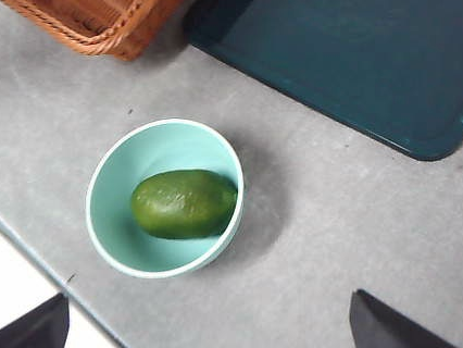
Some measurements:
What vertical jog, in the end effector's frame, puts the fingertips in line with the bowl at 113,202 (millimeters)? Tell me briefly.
The gripper should go 75 millimeters down.
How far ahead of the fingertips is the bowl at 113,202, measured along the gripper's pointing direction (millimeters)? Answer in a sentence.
In the gripper's forward direction, the gap from the tips to the bowl at 113,202 measures 246 millimeters.
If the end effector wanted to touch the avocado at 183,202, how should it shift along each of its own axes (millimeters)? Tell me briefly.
It's 19 millimeters left, 62 millimeters down and 216 millimeters forward.
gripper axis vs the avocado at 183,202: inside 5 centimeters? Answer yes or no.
no
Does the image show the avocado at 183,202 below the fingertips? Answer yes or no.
No.
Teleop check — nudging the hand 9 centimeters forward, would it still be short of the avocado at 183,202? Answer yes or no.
yes
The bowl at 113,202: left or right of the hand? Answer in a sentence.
Relative to the gripper, the bowl at 113,202 is on the left.
